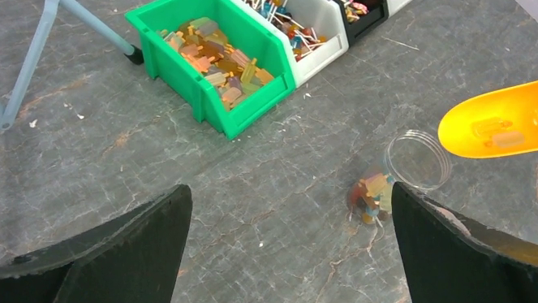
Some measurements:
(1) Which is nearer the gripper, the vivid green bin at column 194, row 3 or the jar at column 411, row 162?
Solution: The jar — that one's closer.
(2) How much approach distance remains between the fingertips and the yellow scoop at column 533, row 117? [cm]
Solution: Roughly 13.5 centimeters ahead of the tips.
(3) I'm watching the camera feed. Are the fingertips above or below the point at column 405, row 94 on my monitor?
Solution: In the shot, the fingertips are below the point at column 405, row 94.
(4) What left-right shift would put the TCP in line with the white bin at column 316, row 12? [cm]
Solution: Maybe 3.6 centimeters right.
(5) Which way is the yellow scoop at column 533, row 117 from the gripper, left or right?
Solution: The answer is right.
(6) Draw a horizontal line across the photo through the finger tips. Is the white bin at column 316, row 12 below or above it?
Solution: In the photo, the white bin at column 316, row 12 is above the finger tips.
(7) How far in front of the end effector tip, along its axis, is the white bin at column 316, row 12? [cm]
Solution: The white bin at column 316, row 12: 39.5 centimeters.
